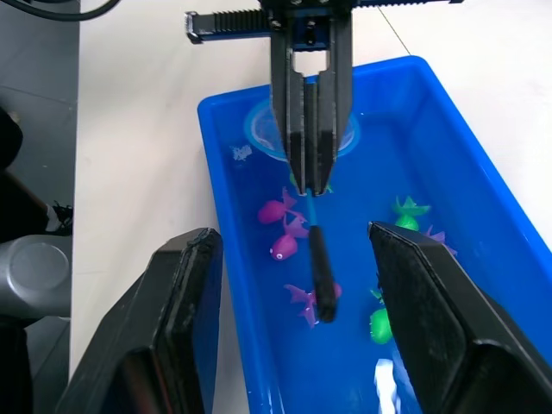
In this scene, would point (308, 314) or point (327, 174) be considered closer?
point (327, 174)

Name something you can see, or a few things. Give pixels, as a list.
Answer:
- net (264, 131)

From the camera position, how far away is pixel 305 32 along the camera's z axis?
143 millimetres

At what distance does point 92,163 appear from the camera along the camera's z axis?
0.33 metres

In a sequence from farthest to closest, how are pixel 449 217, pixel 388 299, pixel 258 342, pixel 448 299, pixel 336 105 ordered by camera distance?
pixel 449 217, pixel 258 342, pixel 336 105, pixel 388 299, pixel 448 299

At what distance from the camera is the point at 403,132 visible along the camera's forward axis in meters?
0.31

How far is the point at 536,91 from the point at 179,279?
1.391ft

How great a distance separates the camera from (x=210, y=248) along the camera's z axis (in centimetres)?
8.0

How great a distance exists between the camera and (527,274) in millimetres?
209

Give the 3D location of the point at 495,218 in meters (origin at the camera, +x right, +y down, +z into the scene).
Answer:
(0.148, 0.009, 0.225)

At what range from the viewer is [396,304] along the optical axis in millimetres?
83

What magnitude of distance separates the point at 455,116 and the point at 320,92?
0.17 m

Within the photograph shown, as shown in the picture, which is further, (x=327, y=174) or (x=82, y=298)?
(x=82, y=298)

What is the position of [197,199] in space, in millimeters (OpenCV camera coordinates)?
(-69, -4, 297)

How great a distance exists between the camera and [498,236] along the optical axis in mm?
225

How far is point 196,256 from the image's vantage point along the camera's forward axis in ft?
0.24

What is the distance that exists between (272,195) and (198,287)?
21.7cm

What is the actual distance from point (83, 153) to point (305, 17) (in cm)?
28.8
